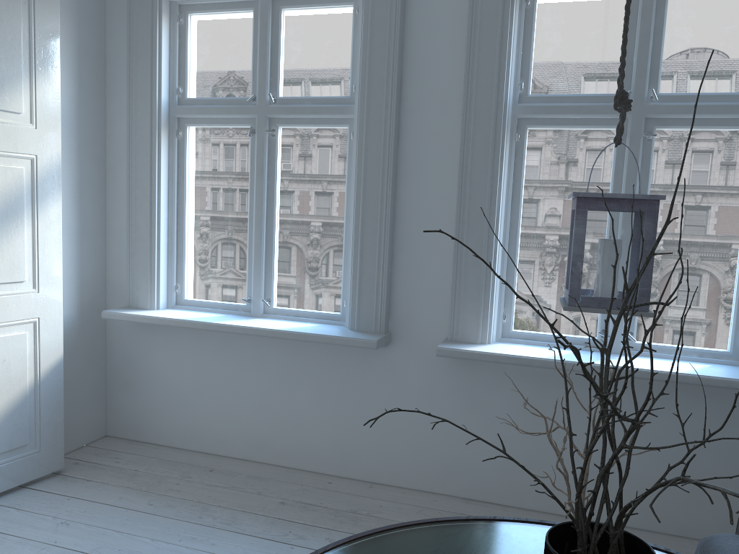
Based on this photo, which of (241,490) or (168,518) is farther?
(241,490)

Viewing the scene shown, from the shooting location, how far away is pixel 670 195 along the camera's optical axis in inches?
106

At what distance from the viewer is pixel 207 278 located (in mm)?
3387

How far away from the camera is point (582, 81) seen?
2743 millimetres

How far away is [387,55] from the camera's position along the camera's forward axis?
284 cm

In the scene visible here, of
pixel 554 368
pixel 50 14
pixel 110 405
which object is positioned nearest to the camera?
pixel 554 368

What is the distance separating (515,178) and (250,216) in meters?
1.32

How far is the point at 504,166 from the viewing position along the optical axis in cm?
279

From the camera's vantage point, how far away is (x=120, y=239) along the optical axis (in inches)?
135

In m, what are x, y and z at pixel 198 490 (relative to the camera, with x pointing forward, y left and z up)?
(2.94, 0.79, -0.93)

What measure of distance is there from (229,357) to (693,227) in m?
2.25

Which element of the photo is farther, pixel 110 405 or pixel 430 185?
pixel 110 405

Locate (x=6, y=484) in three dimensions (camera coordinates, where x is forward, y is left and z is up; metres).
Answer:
(2.81, 1.59, -0.86)

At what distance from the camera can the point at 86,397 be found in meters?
3.42

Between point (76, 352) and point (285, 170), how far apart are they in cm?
144

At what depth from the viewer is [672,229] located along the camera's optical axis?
106 inches

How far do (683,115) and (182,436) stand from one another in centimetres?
285

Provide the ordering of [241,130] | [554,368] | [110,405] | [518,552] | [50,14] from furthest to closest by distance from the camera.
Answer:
[110,405]
[241,130]
[50,14]
[554,368]
[518,552]

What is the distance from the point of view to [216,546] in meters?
2.47

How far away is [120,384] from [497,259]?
216cm

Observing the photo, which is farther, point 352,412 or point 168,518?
point 352,412

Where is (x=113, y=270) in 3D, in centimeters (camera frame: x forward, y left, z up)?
(347, 139, 10)

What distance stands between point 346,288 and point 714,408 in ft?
5.54
